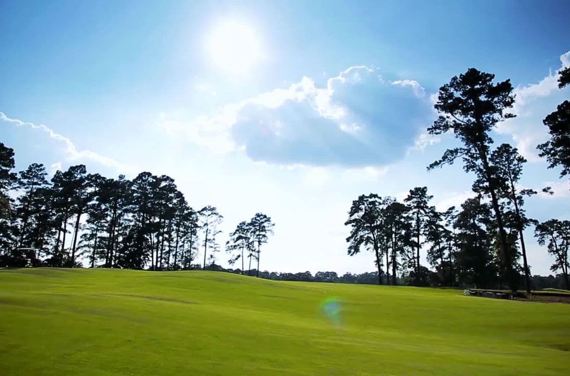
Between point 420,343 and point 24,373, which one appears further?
point 420,343

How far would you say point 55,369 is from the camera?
8.46 m

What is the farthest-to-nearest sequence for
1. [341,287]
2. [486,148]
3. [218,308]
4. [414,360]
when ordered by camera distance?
1. [341,287]
2. [486,148]
3. [218,308]
4. [414,360]

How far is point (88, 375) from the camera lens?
8.33 meters

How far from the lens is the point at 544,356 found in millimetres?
15133

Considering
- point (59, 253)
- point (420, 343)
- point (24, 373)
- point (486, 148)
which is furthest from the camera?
point (59, 253)

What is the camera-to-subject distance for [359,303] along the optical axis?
28.9 m

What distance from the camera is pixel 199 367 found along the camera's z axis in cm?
963

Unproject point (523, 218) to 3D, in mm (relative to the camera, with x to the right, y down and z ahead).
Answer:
(32532, 4160, 49188)

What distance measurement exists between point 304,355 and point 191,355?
370 cm

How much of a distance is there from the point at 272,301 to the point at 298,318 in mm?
6420

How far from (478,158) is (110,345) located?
37738 millimetres

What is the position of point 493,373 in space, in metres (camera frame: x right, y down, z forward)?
(6.76, 6.02, 11.71)

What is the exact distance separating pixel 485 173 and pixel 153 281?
34.5 m

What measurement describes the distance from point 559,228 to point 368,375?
3500 inches

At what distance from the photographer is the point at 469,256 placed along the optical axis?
75.9 meters

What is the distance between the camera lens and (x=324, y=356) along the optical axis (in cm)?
1207

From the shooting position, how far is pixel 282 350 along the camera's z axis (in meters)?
12.3

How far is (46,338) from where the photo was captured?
1038 centimetres

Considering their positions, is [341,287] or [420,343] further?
[341,287]

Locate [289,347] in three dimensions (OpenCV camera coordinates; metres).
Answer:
(0.17, 5.63, 12.74)

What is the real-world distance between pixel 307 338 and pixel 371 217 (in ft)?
215

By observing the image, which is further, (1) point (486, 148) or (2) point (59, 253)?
(2) point (59, 253)
